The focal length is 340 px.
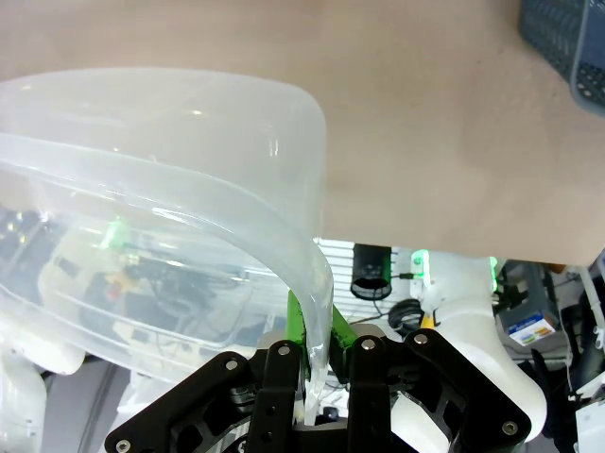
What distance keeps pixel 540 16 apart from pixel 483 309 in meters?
0.453

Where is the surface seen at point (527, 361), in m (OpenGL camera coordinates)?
(1.788, -1.046, -2.238)

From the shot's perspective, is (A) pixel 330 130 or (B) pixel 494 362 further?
(B) pixel 494 362

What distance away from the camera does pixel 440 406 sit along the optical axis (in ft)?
0.306

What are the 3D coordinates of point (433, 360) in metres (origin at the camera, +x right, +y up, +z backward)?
(0.039, -0.040, -0.096)

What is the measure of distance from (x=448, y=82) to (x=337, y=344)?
11.52 inches

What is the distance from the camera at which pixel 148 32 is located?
0.300m

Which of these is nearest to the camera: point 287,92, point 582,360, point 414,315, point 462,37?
point 462,37

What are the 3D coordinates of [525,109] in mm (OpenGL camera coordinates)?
(231, 130, -296)

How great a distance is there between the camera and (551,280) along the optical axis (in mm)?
1464

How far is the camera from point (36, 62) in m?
0.332

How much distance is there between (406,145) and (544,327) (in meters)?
1.516

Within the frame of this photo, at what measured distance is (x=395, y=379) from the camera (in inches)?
4.17

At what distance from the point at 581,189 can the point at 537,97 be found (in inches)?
6.10

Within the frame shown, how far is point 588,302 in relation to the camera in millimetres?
1705

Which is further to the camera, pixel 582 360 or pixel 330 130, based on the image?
pixel 582 360

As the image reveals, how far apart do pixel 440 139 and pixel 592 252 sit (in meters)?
0.345

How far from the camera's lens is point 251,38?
0.299 metres

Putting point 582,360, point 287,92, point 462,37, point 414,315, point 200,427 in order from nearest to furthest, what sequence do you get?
1. point 200,427
2. point 462,37
3. point 287,92
4. point 414,315
5. point 582,360

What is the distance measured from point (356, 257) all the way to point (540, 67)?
1.466 ft

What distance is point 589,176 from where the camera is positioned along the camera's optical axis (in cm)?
32.7

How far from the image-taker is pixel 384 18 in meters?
0.267

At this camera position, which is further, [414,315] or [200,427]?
[414,315]
